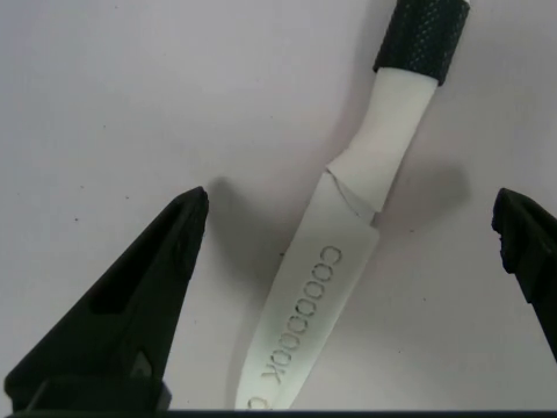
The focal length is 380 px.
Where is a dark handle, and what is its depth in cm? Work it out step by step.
Pixel: (427, 21)
Edge pixels: (389, 24), (454, 48)
Size in the image = sqrt((454 - 389)^2 + (48 - 24)^2) = 69 px
True size: about 2.1 cm
Depth = focal length * true size / size in the image = 380 * 2.1 / 69 = 11.6 cm
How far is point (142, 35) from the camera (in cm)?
12.0
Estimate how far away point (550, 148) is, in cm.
13.2
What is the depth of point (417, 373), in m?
0.145
